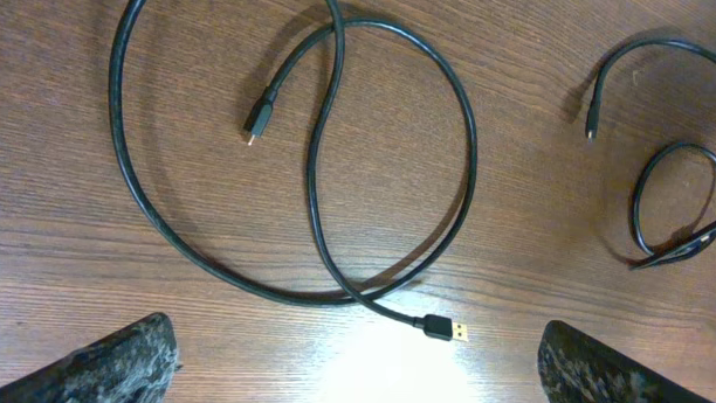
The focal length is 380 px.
Operator: The surface at (67,29) — depth (cm)?
Robot: Approximately 18.7 cm.
Operator: The surface at (516,58) — depth (cm)?
Robot: Approximately 27.8 cm.
Operator: The surface at (235,334) — depth (cm)?
Robot: Approximately 24.5 cm.
Operator: The surface at (348,262) — depth (cm)?
Robot: Approximately 26.2 cm.
Operator: The surface at (614,347) — depth (cm)?
Robot: Approximately 38.4 cm.
